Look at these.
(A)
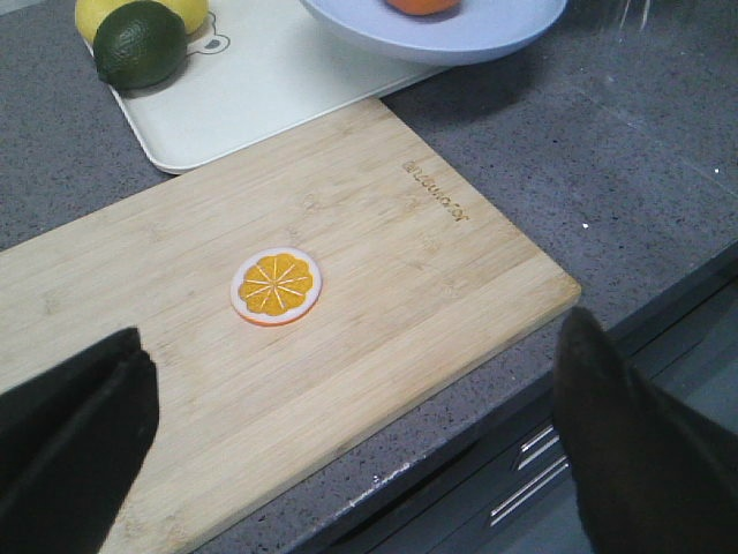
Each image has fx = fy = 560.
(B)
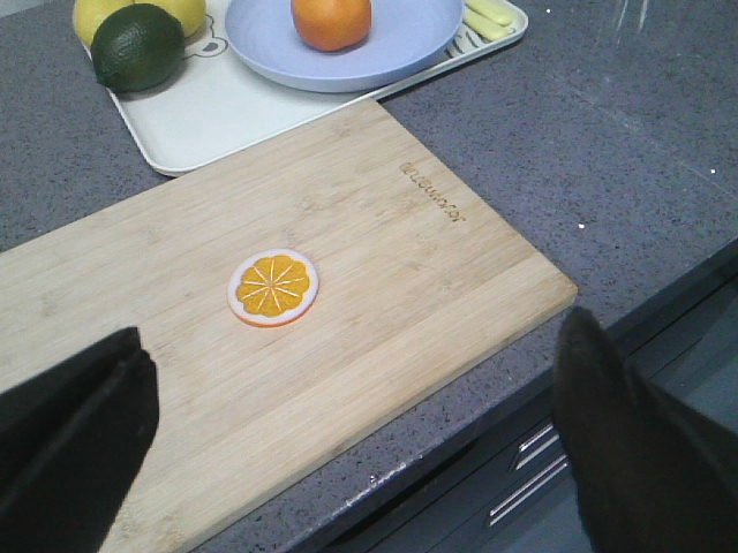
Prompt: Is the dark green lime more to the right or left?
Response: left

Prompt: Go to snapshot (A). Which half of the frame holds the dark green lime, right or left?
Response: left

